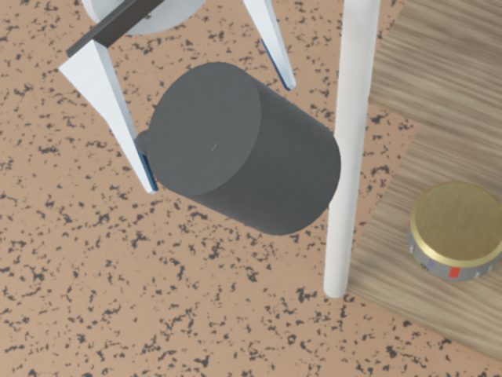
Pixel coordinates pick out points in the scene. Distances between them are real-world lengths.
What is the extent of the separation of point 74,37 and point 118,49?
0.050m

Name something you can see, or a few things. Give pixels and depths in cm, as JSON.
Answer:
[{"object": "can", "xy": [456, 231], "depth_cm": 86.3}]

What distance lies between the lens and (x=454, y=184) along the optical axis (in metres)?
0.887

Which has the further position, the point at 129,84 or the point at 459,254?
the point at 129,84

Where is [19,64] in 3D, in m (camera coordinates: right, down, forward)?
(-0.235, -0.125, 1.024)

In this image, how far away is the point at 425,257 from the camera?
2.831 ft

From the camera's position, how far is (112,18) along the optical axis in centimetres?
59.3

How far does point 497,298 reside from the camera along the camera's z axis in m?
0.868

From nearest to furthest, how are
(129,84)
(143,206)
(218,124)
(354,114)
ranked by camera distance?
(218,124) < (354,114) < (143,206) < (129,84)

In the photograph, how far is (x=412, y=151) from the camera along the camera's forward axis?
948mm

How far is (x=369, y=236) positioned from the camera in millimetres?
903

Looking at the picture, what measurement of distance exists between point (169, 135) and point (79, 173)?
1.545 feet

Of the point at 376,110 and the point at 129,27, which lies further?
the point at 376,110

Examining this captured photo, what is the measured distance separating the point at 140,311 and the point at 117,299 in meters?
0.024

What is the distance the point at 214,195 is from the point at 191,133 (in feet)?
0.111

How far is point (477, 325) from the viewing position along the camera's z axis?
856 millimetres

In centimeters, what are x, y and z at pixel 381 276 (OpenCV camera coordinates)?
(11.4, 7.7, 88.2)

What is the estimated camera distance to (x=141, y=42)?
1.035 metres
